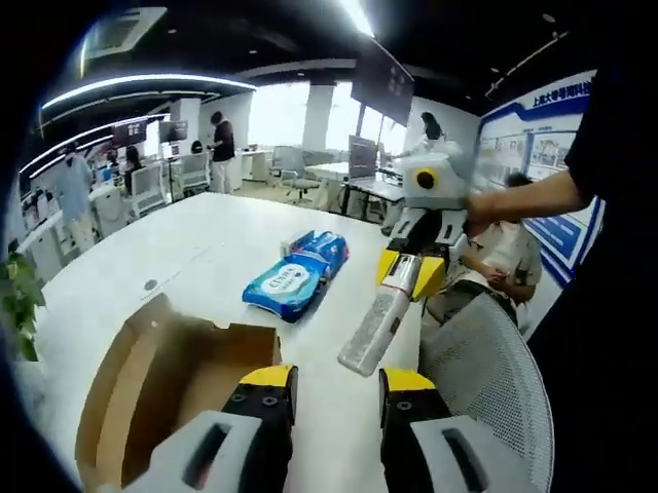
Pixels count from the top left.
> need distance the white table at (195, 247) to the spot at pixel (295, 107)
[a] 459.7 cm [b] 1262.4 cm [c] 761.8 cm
a
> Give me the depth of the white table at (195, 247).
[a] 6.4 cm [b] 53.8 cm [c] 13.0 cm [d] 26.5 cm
b
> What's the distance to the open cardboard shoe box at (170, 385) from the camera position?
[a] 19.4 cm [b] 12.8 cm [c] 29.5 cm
a
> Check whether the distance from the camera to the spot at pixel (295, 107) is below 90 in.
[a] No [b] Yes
a
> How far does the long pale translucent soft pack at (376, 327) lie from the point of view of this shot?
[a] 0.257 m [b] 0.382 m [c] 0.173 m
c
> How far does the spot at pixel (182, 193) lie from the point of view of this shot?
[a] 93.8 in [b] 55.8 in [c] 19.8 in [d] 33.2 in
a
